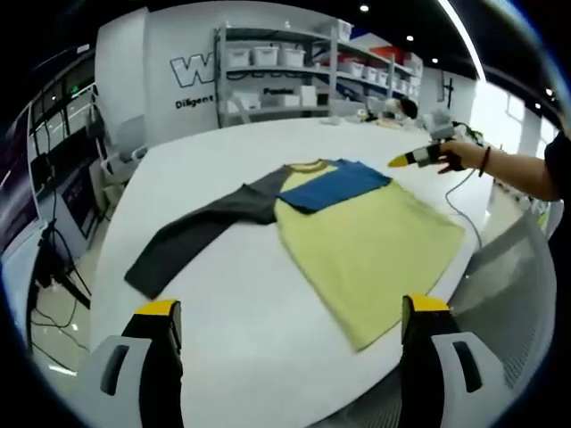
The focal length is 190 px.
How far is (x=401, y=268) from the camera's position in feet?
0.794

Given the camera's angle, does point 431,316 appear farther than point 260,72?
No

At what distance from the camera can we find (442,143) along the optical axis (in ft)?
0.952

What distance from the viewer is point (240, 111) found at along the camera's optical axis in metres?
1.439

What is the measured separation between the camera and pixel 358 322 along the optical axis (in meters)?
0.185

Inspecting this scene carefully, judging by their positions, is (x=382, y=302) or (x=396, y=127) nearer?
(x=382, y=302)

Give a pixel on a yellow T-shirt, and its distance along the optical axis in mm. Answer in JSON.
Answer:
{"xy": [375, 245], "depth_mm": 282}

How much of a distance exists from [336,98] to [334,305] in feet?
11.914

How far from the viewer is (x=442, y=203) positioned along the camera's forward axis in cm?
38.5

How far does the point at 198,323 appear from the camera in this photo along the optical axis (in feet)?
0.589

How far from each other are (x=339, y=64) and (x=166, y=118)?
9.152 feet

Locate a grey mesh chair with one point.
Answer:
[513,267]

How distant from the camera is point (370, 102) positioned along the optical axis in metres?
2.390

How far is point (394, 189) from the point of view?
16.80 inches

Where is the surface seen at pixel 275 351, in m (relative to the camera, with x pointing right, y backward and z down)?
(-0.015, -0.161, 0.146)

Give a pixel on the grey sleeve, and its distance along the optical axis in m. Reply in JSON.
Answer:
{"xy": [201, 234], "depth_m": 0.298}

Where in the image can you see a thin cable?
(448, 193)

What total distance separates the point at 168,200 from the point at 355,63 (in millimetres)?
3241

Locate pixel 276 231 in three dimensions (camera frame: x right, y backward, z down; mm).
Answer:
(-22, -309, 29)

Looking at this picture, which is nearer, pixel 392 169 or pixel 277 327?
pixel 277 327

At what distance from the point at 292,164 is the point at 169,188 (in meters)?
0.346

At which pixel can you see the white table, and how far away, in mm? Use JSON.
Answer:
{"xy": [223, 313], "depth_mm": 194}
